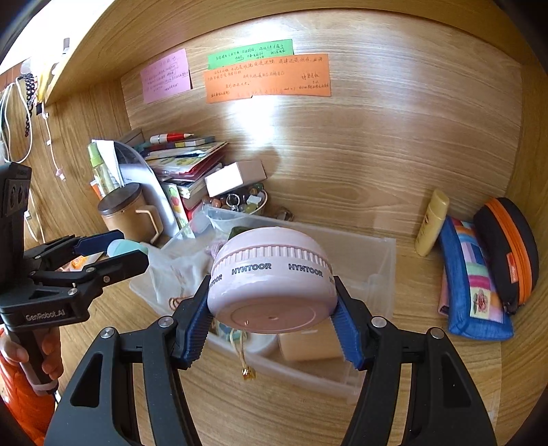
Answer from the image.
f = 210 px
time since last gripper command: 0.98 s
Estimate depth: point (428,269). 0.249 meters
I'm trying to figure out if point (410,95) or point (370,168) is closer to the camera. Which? Point (410,95)
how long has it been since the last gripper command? It has been 0.98 s since the last gripper command.
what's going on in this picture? A black gripper is holding a round, pale pink object above a clear bin of assorted items, with another robot arm to the left and books, pens and notes around the wooden workspace.
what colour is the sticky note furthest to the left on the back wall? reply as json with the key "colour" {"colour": "purple"}
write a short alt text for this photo Two black robot arms work over a wooden surface with a clear plastic bin full of odds and ends.
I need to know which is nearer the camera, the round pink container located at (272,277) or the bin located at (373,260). The round pink container
